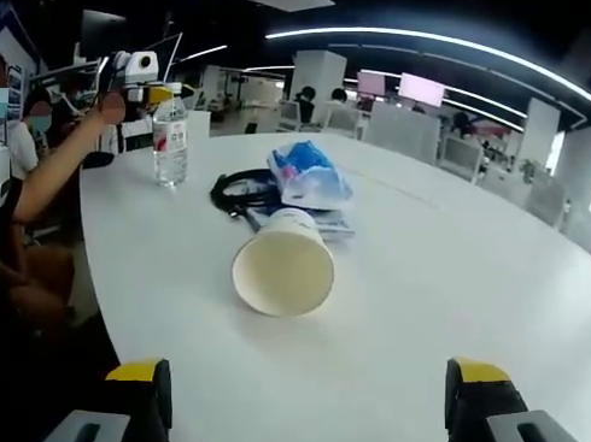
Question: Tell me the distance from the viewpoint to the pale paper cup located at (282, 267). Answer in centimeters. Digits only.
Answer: 18

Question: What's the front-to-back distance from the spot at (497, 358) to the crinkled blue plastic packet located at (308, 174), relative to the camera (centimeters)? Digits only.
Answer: 14

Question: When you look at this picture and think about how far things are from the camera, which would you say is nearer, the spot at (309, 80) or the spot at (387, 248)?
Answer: spot at (387, 248)

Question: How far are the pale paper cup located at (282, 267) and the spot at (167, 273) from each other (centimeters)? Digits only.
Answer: 13

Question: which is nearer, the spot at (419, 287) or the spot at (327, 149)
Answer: spot at (419, 287)

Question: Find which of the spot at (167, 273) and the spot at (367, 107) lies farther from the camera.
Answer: spot at (367, 107)

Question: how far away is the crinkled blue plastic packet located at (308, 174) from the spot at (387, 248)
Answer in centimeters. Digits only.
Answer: 14

